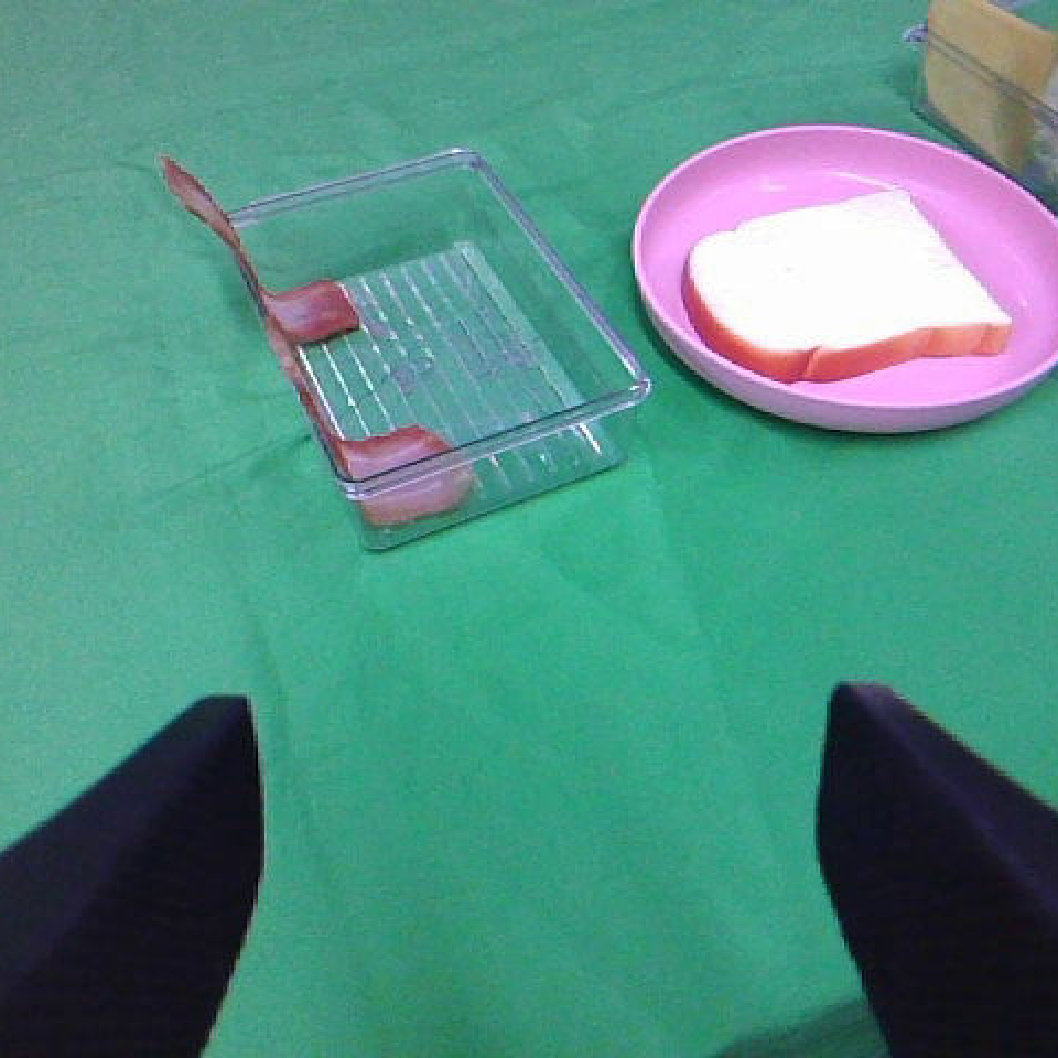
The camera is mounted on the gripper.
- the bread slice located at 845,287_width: 13.2 cm
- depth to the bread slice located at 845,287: 50.8 cm
